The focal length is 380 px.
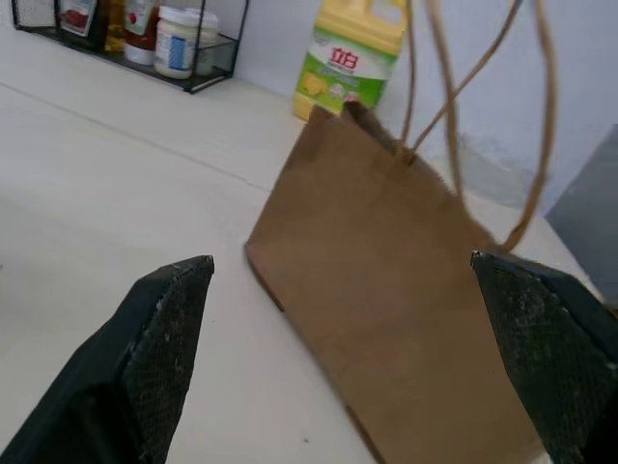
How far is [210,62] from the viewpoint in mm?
664

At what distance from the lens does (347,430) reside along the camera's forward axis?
0.207 metres

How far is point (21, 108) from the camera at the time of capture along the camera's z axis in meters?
0.387

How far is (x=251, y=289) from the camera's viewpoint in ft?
0.904

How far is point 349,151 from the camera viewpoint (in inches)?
8.81

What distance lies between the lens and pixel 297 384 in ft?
0.729

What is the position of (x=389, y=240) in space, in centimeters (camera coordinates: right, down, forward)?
(4.4, 0.5, 20.1)

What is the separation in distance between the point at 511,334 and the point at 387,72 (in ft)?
1.937

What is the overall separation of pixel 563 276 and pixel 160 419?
83 millimetres

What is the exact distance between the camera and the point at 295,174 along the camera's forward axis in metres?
0.258

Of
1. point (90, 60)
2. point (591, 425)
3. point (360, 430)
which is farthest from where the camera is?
point (90, 60)

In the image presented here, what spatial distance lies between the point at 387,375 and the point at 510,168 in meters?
0.633

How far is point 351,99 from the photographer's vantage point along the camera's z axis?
62.0 cm

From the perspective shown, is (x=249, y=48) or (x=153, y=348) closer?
(x=153, y=348)

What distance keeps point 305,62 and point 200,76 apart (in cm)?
18.5

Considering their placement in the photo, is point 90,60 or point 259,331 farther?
point 90,60

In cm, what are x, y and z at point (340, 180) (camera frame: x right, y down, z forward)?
(2.1, -3.1, 22.8)

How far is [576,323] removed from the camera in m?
0.064

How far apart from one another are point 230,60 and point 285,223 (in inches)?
23.08

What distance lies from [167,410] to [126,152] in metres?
0.364

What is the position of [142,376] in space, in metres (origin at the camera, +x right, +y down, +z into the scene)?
(-0.027, 0.024, 0.063)

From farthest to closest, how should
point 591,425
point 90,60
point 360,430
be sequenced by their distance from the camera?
point 90,60, point 360,430, point 591,425
